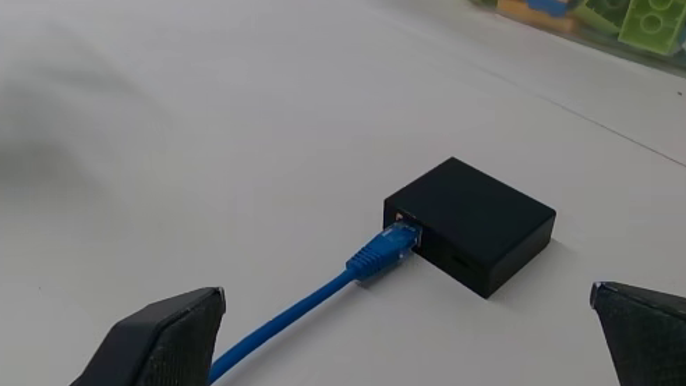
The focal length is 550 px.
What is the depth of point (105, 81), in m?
0.331
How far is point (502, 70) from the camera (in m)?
0.354
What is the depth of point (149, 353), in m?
0.071
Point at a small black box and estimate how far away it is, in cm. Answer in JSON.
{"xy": [483, 226], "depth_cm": 21.3}
